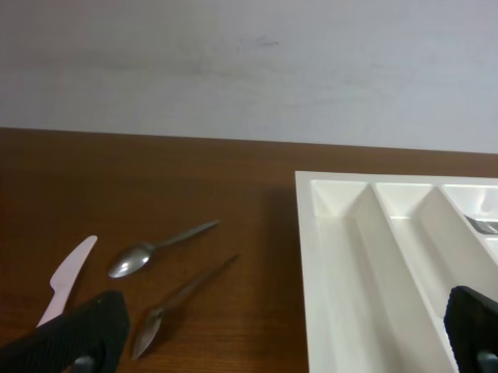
the metal spoon located at column 135, row 257 offset left or right of the gripper (m): 0.150 left
left or right from the fingertips to the knife located at column 63, row 279: left
end effector tip to the tray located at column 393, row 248 distance (m): 0.253
the knife located at column 63, row 279 range from camera (m): 0.314
